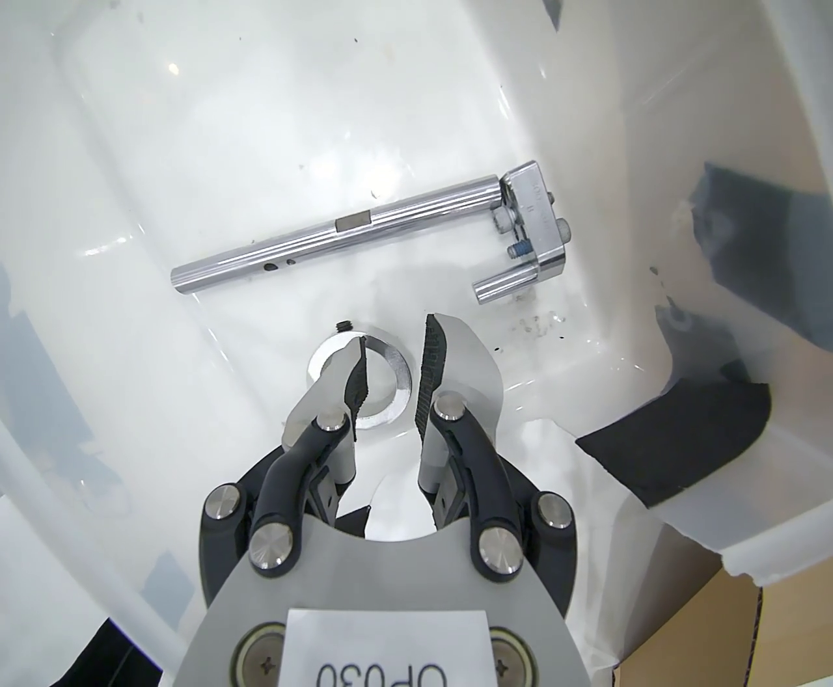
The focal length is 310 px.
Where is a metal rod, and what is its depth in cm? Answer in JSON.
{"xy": [466, 199], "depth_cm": 13.4}
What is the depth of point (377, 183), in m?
0.139
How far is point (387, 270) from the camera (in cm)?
14.9
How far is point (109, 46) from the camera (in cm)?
13.7
